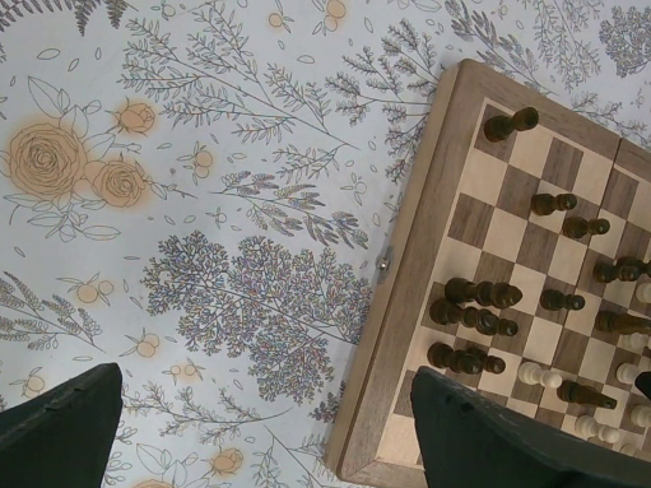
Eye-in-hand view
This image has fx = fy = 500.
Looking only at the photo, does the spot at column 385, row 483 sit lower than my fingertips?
Yes
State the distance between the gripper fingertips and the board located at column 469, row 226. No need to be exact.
0.24 meters
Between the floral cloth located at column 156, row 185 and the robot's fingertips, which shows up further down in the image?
The robot's fingertips
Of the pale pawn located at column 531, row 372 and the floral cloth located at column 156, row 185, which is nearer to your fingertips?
The floral cloth
